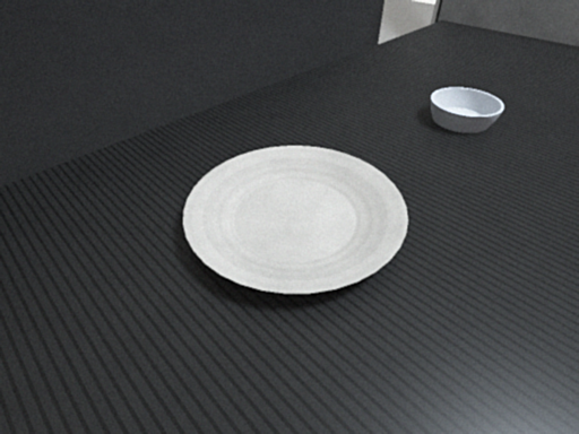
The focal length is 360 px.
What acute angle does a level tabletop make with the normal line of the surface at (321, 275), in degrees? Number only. 67
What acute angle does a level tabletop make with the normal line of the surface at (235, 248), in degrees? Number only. 70
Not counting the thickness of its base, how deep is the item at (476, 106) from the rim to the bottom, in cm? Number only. 2.8
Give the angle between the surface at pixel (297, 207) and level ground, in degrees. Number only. 0
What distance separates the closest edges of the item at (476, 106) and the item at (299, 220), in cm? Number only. 17.6
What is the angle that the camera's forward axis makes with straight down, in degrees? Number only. 48
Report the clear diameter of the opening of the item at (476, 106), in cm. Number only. 9.3
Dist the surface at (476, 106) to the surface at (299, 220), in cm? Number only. 38.0
